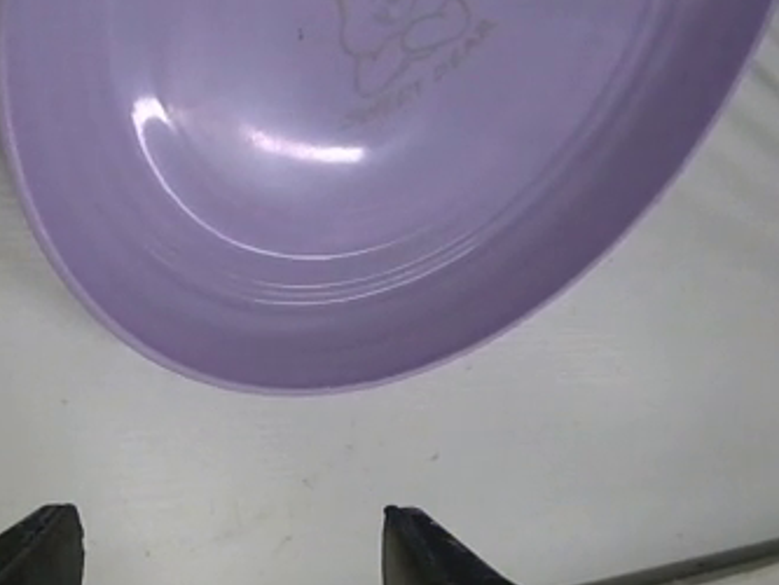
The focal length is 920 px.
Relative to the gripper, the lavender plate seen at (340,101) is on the right.
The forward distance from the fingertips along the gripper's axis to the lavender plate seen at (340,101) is 0.122 metres.
